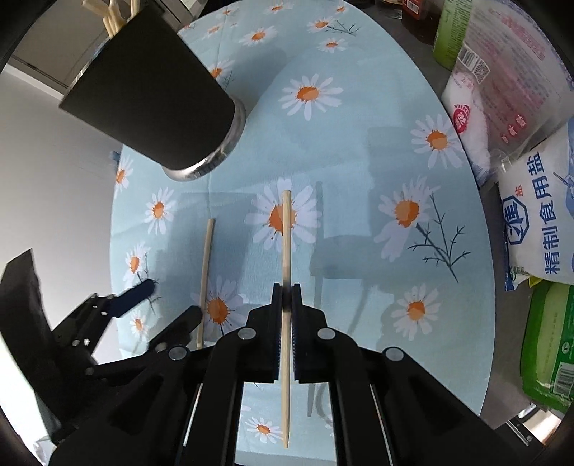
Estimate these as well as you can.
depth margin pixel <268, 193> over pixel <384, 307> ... 0.040 m
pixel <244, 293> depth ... 0.179 m
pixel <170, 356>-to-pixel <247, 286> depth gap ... 0.116 m
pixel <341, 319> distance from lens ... 0.154 m
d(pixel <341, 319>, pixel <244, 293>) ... 0.082 m
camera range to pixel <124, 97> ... 0.097 m
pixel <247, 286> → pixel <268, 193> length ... 0.081 m
